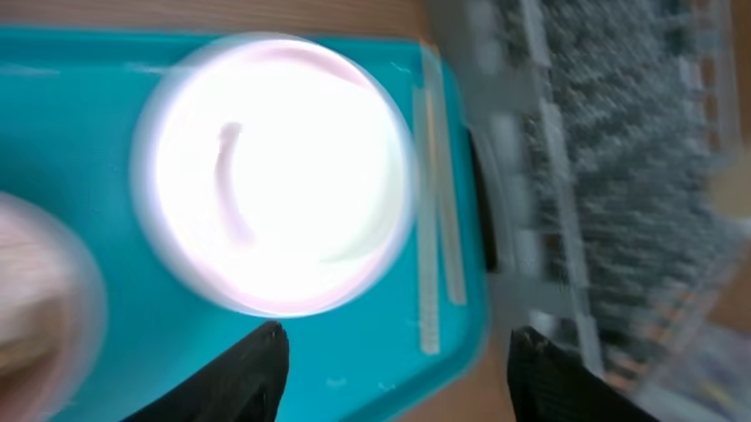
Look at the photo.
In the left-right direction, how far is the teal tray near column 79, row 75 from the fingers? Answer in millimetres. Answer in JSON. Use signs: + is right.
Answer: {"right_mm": -174}
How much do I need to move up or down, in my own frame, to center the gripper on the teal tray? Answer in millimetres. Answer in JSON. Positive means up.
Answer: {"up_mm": 37}
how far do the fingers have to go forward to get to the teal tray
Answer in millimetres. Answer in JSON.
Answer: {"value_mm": 153}
